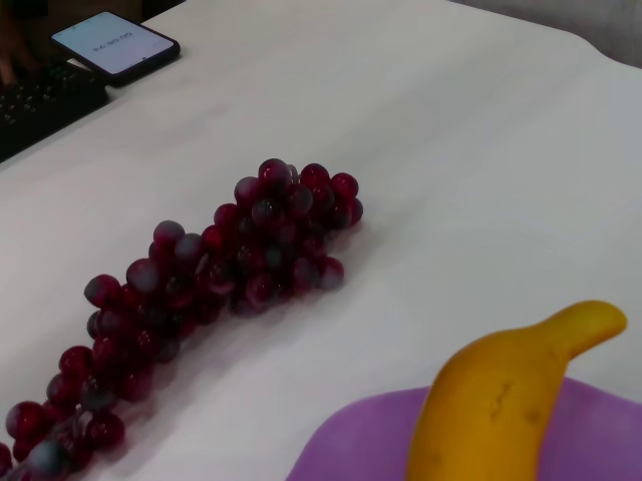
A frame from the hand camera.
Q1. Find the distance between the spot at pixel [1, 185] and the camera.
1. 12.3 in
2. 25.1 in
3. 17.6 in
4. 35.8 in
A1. 3

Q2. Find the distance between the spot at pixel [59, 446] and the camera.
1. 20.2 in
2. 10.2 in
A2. 2

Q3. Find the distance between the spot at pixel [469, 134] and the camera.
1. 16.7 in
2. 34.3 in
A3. 1

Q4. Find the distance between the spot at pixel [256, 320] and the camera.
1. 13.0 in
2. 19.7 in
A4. 1

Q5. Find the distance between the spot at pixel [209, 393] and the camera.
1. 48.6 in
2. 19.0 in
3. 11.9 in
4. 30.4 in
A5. 3

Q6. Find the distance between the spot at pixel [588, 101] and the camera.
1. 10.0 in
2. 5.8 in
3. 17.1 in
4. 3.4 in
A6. 3

